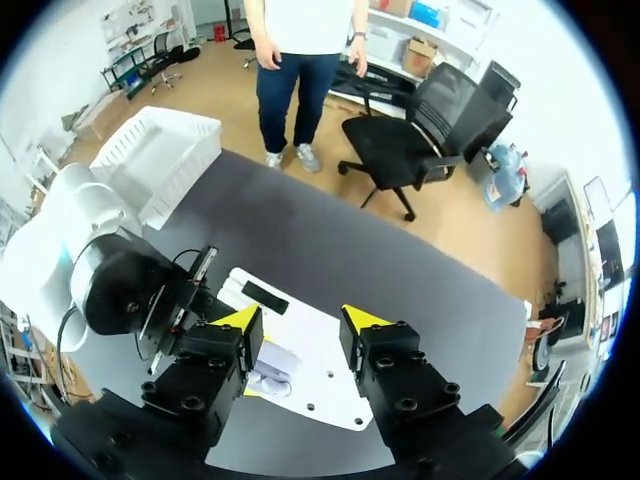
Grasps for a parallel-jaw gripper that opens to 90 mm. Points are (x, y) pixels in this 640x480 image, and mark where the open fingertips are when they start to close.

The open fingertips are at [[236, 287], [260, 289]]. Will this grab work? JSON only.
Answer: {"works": false, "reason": "finger_hits_object"}

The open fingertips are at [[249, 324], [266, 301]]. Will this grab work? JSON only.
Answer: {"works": false, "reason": "finger_hits_object"}

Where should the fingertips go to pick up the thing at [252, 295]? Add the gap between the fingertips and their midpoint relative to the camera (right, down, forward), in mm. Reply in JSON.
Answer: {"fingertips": [[259, 311], [273, 286]], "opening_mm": 42, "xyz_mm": [-59, 92, 284]}

